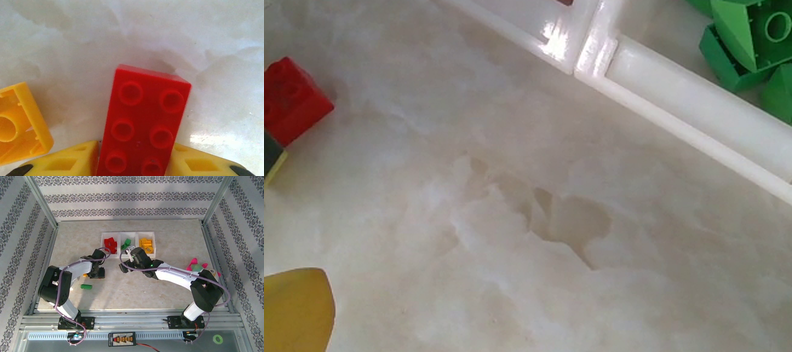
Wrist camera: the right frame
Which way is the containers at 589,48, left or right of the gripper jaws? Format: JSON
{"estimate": "right"}
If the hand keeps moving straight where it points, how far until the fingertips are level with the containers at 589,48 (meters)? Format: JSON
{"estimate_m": 0.134}
